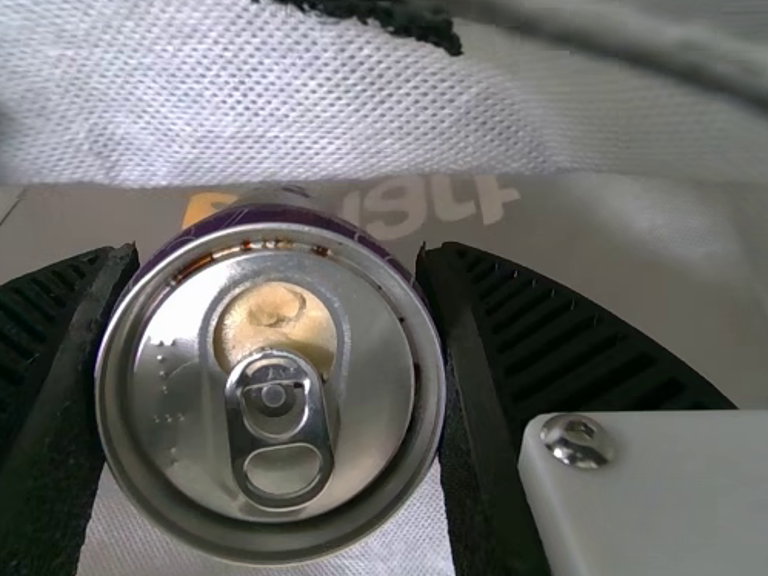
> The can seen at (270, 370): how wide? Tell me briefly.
5.5cm wide.
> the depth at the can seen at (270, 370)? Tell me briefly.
About 9.1cm from the camera.
